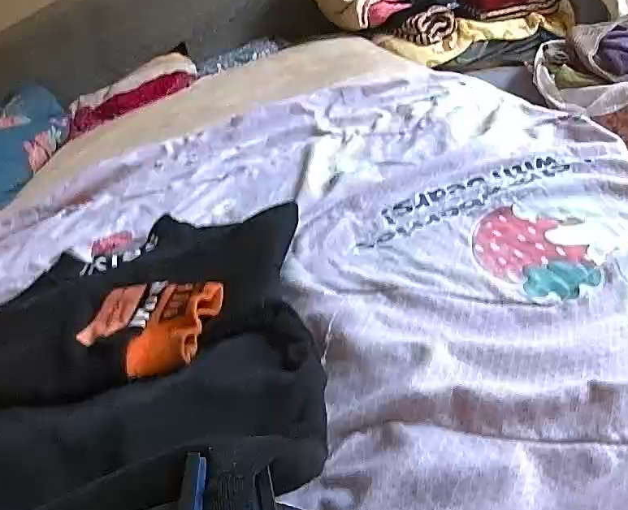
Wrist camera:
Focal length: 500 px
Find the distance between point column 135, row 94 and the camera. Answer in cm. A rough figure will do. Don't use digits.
one hundred seventy-four centimetres
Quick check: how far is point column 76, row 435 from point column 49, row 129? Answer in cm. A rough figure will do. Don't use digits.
one hundred fifty-four centimetres
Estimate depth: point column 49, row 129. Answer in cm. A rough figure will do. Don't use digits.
one hundred forty-nine centimetres
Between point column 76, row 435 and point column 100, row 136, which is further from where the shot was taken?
point column 100, row 136
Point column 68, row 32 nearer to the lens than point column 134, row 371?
no
